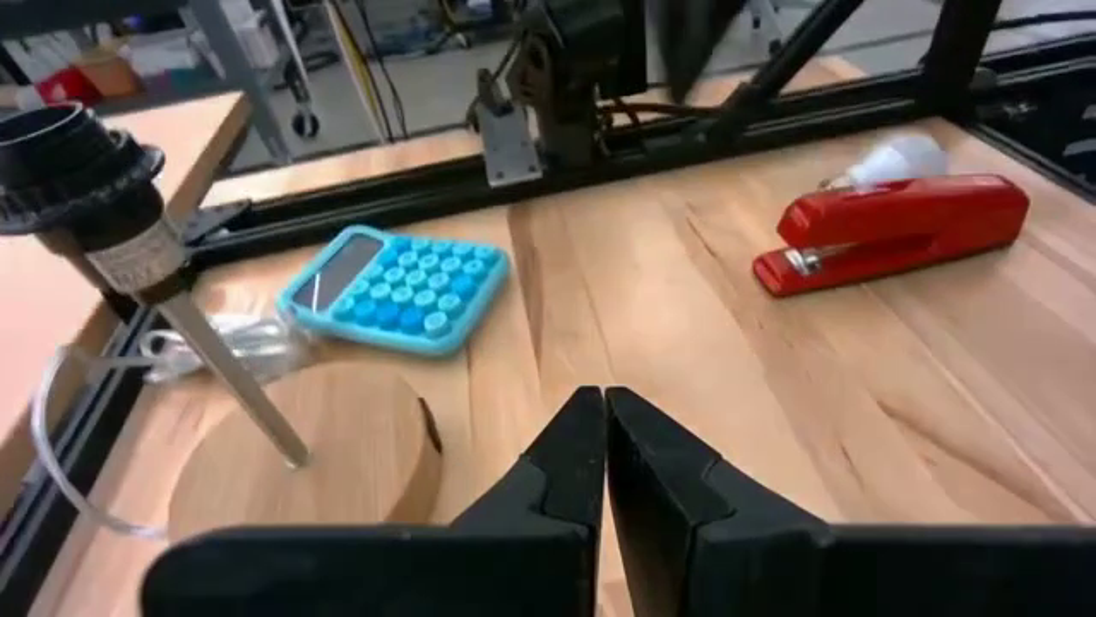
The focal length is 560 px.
Between the disc at [367, 480] and the bulb, the object deeper in the scene is the bulb.
